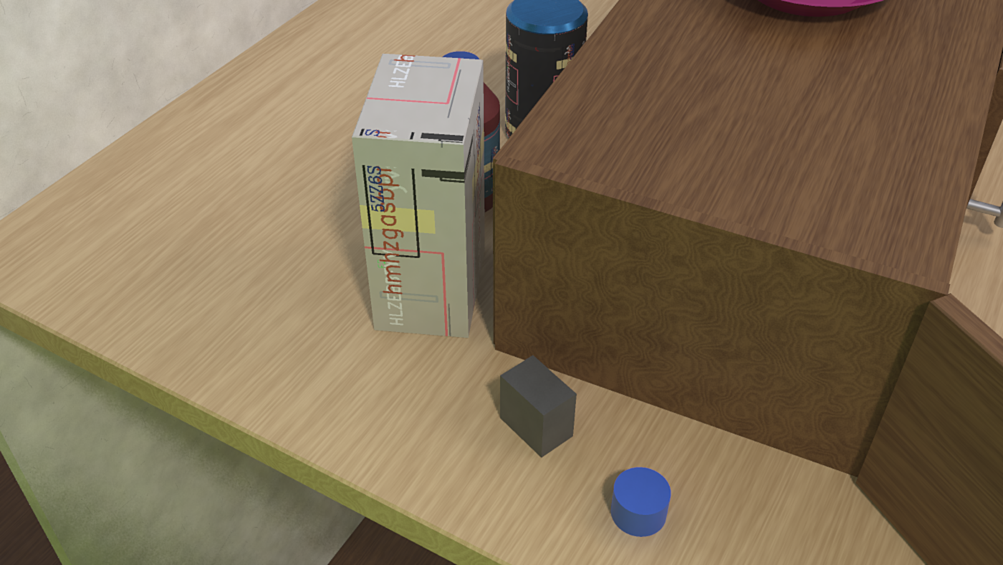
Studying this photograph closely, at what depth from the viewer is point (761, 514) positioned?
24.53 inches

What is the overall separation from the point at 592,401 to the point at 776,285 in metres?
0.165

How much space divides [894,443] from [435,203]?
308 mm

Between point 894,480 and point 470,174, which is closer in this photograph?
point 894,480

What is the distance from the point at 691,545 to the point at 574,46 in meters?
0.408

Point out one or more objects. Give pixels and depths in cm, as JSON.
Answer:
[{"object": "cylinder", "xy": [640, 501], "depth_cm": 60.2}, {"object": "block", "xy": [537, 406], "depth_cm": 62.9}]

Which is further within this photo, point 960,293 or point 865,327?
point 960,293

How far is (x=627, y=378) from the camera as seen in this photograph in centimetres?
67.9

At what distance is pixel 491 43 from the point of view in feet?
3.340

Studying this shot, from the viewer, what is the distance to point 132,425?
3.467 ft

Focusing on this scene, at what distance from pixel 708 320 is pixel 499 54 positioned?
0.477m

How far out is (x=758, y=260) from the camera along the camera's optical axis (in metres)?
0.568

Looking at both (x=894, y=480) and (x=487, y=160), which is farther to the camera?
(x=487, y=160)

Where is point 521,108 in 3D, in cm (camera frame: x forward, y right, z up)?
(85.9, 1.6, 14.5)

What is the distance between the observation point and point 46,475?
0.971 meters

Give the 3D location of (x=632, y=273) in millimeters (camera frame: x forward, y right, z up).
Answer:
(616, 79, 5)

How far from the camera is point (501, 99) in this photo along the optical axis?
37.26 inches

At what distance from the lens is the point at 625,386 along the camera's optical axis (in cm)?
68.4
